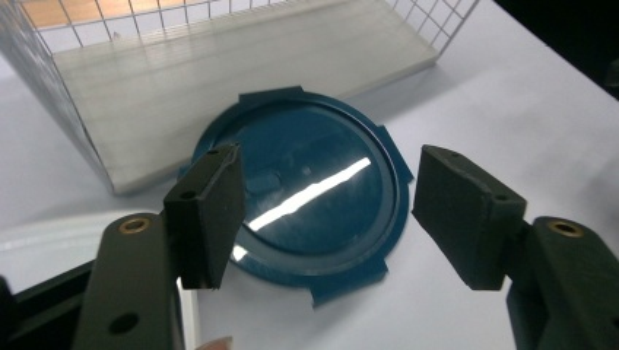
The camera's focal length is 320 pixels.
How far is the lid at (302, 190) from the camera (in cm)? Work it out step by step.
True size ≈ 14.2 cm
Edge pixels: (201, 141), (397, 237)
Apparent size = √((397 − 201)² + (237 − 141)²) = 218 px
Distance from the camera = focal length × true size ÷ apparent size = 320 × 14.2 ÷ 218 = 20.8 cm
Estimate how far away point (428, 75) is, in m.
0.399
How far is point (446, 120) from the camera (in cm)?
36.6
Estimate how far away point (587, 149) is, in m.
0.396
